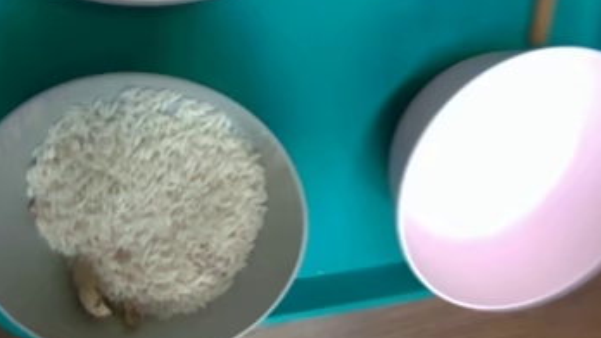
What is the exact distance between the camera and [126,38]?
0.727 feet

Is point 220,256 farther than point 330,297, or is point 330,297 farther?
point 330,297

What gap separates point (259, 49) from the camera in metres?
0.23

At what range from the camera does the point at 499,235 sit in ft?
0.89

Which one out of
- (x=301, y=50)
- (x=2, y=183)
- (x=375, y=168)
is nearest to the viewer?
(x=2, y=183)

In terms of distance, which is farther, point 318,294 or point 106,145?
point 318,294

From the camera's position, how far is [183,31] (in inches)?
8.82

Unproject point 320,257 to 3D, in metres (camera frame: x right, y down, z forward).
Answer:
(0.010, 0.044, 0.277)

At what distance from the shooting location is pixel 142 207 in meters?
0.24

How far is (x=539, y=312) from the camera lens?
32.0 centimetres

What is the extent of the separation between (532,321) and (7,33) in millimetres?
303

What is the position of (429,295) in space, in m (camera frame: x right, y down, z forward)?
(0.067, 0.066, 0.284)

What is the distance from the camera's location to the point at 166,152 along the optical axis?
0.765ft

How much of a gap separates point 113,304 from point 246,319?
0.06 metres

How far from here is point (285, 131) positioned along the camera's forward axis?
248 mm

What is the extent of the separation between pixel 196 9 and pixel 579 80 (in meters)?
0.15

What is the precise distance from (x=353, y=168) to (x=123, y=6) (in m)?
0.12

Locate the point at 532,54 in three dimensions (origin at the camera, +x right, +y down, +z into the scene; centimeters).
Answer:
(8.6, -4.2, 20.5)

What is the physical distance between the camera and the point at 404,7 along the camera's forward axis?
0.773ft

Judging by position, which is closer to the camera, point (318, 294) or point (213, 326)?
point (213, 326)

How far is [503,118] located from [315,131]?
0.08m

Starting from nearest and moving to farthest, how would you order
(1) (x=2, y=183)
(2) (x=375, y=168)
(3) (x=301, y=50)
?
1. (1) (x=2, y=183)
2. (3) (x=301, y=50)
3. (2) (x=375, y=168)

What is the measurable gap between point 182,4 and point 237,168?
0.224 feet
